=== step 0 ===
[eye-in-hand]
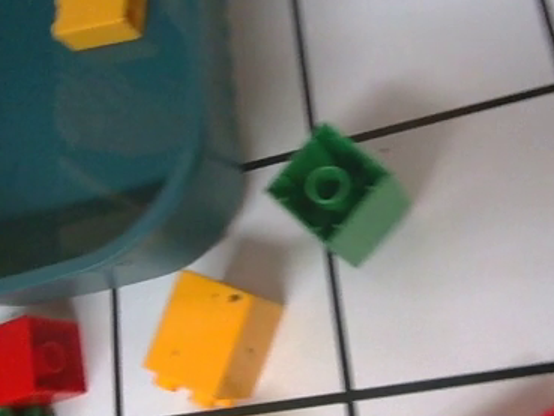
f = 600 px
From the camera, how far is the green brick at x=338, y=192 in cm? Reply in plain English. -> 20.5 centimetres from the camera.
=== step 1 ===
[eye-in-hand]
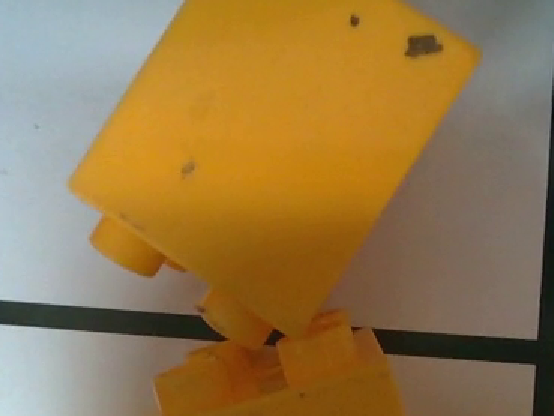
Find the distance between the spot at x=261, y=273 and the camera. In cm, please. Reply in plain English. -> It's 6.6 centimetres away.
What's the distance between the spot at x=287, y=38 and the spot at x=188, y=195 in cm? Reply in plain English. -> Straight line: 2.1 centimetres.
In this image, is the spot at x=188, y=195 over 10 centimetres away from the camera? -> no
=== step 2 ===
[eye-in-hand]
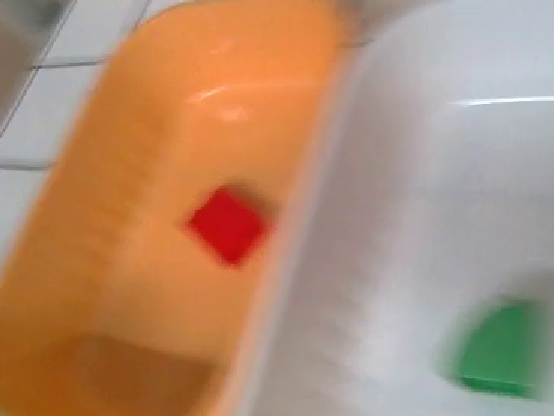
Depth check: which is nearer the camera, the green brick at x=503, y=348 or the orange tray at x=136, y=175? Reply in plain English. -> The green brick sits closer.
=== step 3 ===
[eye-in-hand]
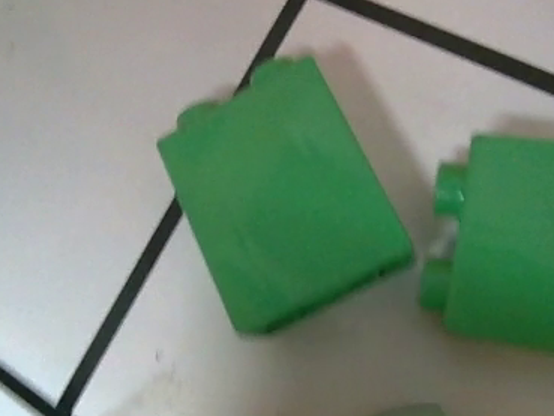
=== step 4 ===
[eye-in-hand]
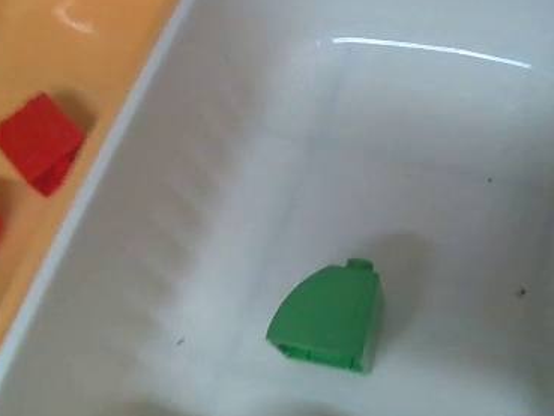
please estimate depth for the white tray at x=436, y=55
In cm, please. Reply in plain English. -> That's 25.1 centimetres.
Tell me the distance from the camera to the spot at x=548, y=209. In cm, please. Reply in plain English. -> It's roughly 21.6 centimetres from the lens.
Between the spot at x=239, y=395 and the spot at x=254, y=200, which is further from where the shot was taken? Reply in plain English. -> Farther: the spot at x=254, y=200
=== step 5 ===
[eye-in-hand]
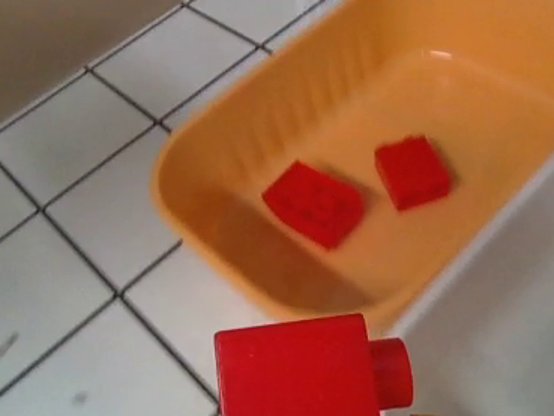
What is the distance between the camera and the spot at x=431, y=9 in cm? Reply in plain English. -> I'd estimate 38.3 centimetres.
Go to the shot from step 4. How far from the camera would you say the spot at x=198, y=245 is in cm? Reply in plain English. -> It's 24.1 centimetres away.
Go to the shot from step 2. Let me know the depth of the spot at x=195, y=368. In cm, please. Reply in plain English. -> It's about 30.5 centimetres away.
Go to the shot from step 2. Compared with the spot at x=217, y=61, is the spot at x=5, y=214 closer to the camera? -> no
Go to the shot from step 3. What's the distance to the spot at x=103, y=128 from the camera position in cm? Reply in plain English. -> It's roughly 12.9 centimetres from the lens.
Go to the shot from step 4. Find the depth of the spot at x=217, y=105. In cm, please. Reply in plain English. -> Depth: 24.3 centimetres.
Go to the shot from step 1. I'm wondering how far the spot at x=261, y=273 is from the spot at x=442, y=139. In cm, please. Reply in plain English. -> My estimate is 4.5 centimetres.
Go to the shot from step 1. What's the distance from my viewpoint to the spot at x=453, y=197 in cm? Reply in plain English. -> Its depth is about 9.5 centimetres.
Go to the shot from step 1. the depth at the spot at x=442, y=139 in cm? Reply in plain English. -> I'd say 9.6 centimetres.
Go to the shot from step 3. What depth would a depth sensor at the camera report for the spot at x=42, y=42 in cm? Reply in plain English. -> 13.9 centimetres.
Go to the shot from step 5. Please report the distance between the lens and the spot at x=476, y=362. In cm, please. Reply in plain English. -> About 27.4 centimetres.
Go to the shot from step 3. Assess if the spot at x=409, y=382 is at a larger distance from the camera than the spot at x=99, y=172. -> no
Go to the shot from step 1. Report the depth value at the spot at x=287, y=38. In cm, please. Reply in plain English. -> Maybe 6.7 centimetres.
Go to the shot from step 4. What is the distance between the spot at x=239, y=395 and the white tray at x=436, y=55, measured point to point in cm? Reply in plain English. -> Looks like 16.0 centimetres.
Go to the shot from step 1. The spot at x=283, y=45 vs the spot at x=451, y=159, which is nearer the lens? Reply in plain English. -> The spot at x=283, y=45 is nearer.
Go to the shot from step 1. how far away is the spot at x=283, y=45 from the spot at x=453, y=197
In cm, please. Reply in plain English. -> Looks like 4.2 centimetres.
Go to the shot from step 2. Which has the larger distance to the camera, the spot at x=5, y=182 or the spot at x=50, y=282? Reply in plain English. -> The spot at x=5, y=182.
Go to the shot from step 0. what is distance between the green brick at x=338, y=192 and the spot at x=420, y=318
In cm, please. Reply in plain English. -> Roughly 5.6 centimetres.
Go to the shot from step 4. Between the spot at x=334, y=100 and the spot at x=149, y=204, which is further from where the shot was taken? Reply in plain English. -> My answer is the spot at x=334, y=100.
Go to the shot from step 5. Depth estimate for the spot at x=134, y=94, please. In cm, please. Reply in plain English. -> It's 46.1 centimetres away.
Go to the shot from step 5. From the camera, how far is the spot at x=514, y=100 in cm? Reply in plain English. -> Depth: 36.8 centimetres.
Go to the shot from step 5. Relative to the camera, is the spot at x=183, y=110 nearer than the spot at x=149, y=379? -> no
